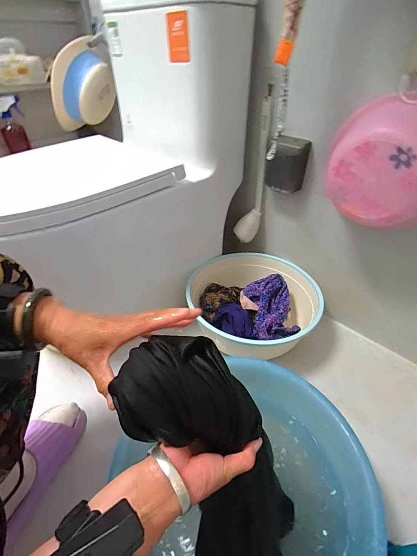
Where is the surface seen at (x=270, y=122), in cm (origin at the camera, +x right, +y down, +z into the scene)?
(15.3, -38.7, 71.1)

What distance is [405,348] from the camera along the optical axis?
763 millimetres

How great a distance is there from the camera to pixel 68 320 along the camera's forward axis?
0.320 metres

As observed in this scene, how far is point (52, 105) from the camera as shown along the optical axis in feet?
3.194

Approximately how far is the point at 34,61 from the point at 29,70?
0.033m

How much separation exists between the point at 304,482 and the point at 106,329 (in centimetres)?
43.8

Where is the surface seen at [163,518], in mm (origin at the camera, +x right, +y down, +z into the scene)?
(-39, 211, 250)

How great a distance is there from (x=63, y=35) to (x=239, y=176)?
2.788 feet

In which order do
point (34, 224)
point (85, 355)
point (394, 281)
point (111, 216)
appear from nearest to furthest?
point (85, 355), point (34, 224), point (111, 216), point (394, 281)

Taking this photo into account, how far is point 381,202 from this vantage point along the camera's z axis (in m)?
0.518

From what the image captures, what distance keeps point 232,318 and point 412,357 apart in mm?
481

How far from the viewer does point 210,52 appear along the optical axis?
0.667 meters

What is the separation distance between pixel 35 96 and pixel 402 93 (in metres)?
1.093

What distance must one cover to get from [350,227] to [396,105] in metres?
0.309

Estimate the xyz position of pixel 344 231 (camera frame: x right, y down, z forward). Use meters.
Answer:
(0.362, -0.124, 0.764)

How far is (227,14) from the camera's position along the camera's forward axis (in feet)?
1.869

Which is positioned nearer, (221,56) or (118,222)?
(118,222)

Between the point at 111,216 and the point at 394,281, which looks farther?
the point at 394,281

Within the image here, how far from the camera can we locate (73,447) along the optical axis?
1.949ft

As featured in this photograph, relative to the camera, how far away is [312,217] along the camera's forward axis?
78.9 centimetres

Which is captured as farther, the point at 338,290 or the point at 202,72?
the point at 338,290

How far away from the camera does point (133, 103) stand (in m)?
0.813

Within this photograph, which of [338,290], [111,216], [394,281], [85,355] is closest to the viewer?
[85,355]
